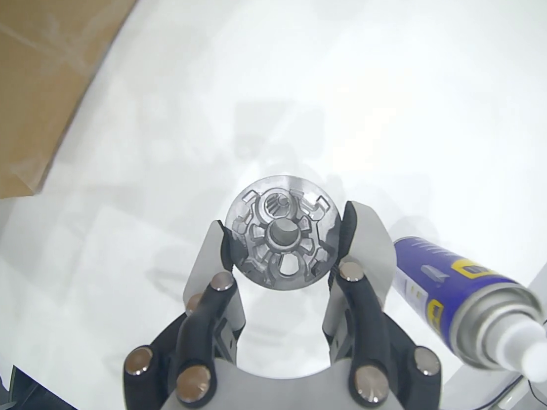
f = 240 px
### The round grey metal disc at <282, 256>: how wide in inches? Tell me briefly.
The real-world width of the round grey metal disc at <282, 256> is close to 2.1in.

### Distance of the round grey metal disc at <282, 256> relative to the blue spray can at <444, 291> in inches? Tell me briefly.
Straight-line distance, the blue spray can at <444, 291> to the round grey metal disc at <282, 256>: 3.3in.

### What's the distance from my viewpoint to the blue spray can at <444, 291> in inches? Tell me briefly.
The distance between the lens and the blue spray can at <444, 291> is 4.6in.

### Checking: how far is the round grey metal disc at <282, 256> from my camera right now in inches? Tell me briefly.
In this image, the depth of the round grey metal disc at <282, 256> is roughly 4.4in.

